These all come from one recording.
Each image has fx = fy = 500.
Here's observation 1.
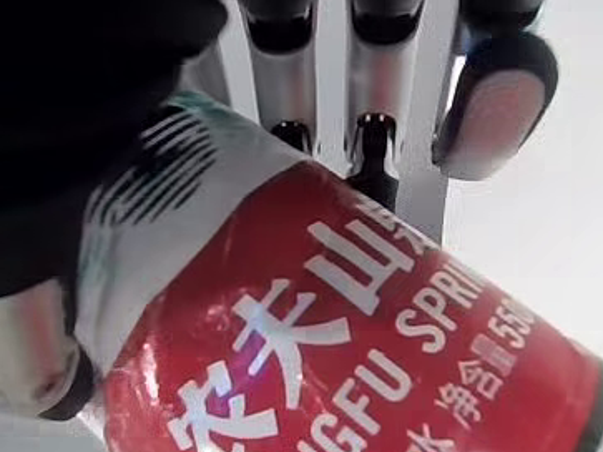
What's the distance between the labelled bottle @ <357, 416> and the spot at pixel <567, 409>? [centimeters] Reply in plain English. Somewhere around 2.8 cm.
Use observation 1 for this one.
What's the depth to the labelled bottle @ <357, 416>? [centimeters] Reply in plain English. 6.7 cm or so.
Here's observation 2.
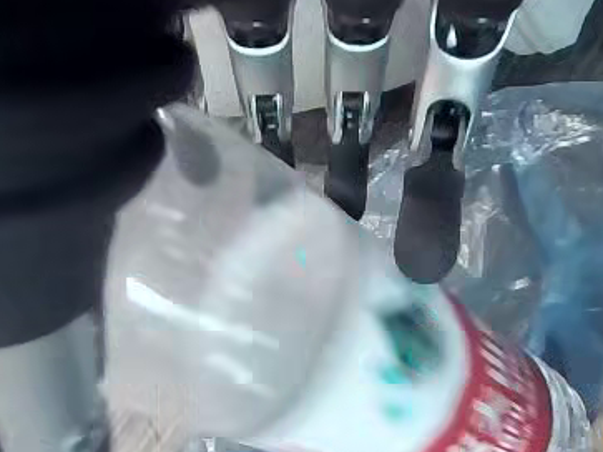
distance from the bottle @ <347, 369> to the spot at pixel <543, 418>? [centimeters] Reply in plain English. About 8.1 cm, straight-line.
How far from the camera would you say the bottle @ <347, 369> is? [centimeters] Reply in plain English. About 9.9 cm from the camera.
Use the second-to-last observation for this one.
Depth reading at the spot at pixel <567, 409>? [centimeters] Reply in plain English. Estimated at 6.7 cm.
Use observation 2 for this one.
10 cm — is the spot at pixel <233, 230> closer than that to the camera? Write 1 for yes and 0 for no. 1
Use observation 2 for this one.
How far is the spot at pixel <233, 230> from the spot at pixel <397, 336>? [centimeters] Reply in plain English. The distance is about 4.6 cm.
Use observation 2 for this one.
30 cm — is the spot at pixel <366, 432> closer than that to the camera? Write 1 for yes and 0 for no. 1
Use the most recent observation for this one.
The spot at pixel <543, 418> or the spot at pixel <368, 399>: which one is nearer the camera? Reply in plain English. Pretty sure it's the spot at pixel <368, 399>.
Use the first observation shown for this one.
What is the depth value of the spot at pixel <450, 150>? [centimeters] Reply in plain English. Roughly 10.3 cm from the viewpoint.
